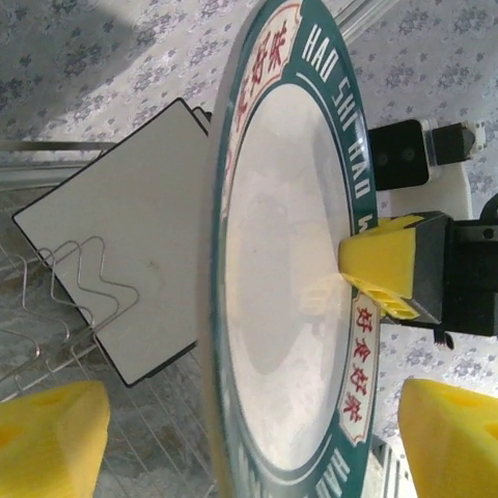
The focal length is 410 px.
fingertips → the round plate seen at 289,347: 5.7cm
